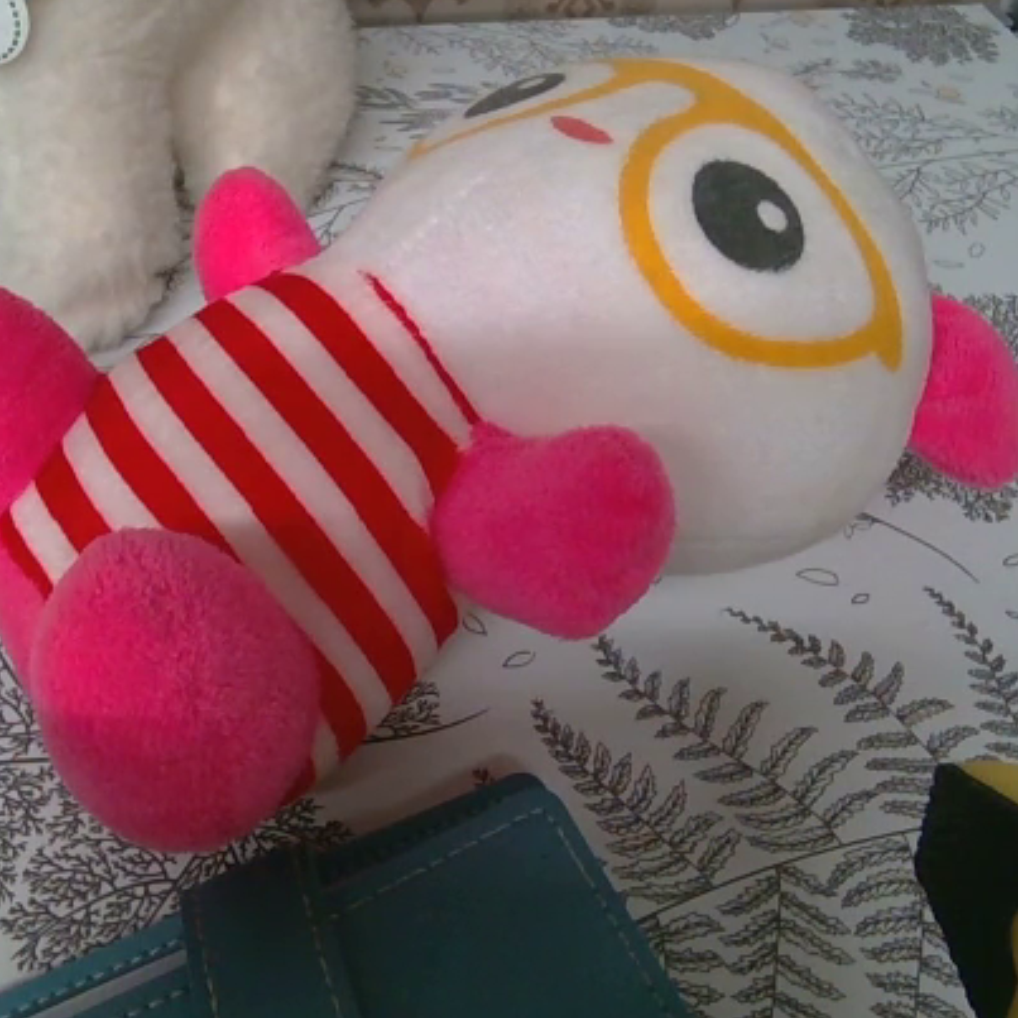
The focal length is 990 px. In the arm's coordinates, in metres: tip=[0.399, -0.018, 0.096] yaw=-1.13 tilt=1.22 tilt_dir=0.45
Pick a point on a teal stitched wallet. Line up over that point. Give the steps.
Teal stitched wallet: at (402, 946)
Where the gripper would land: (450, 1006)
Offset right in the image ≈ -0.006 m
Offset up in the image ≈ 0.007 m
Image right, in the arm's axes = (cos(yaw), sin(yaw)) = (cos(-1.13), sin(-1.13)) = (0.427, -0.904)
Image up, in the arm's axes = (-sin(yaw), cos(yaw)) = (0.904, 0.427)
Move = offset right × image right + offset up × image up = -0.006 × (0.427, -0.904) + 0.007 × (0.904, 0.427) = (0.004, 0.008) m
Goal = tip + move = (0.399, -0.018) + (0.004, 0.008) = (0.403, -0.010) m
Distance to move = √(0.004² + 0.008²) = 0.009 m
Lined up before moving (within 0.02 m)? 0.009 < 0.02, so yes
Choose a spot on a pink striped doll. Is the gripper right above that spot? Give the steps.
Pink striped doll: at (455, 415)
Where the gripper would land: (450, 1006)
Offset right in the image ≈ 0.003 m
Offset up in the image ≈ 0.073 m
Image right, in the arm's axes = (cos(yaw), sin(yaw)) = (cos(-1.13), sin(-1.13)) = (0.427, -0.904)
Image up, in the arm's axes = (-sin(yaw), cos(yaw)) = (0.904, 0.427)
Move = offset right × image right + offset up × image up = 0.003 × (0.427, -0.904) + 0.073 × (0.904, 0.427) = (0.067, 0.028) m
Goal = tip + move = (0.399, -0.018) + (0.067, 0.028) = (0.466, 0.010) m
Distance to move = √(0.067² + 0.028²) = 0.073 m
Lined up (within 0.02 m)? 0.073 ≥ 0.02, so no
